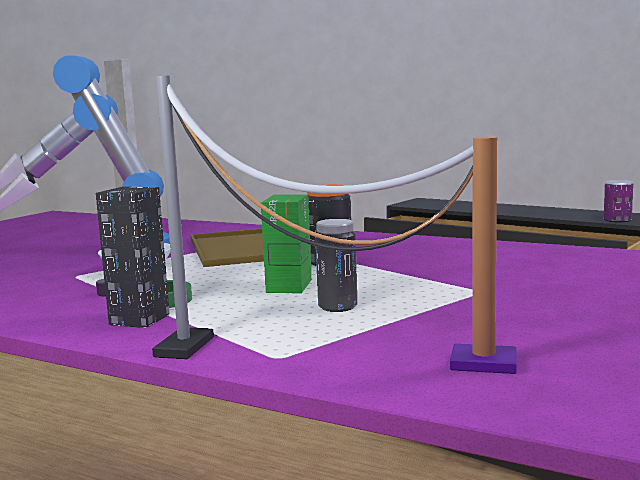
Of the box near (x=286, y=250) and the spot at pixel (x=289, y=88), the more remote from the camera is the spot at pixel (x=289, y=88).
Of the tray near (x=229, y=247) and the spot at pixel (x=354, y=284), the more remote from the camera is the tray near (x=229, y=247).
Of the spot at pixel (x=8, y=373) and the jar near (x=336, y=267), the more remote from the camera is the spot at pixel (x=8, y=373).
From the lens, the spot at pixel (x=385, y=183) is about 90.2 cm away.
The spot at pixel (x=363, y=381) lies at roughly 88.1 cm from the camera.
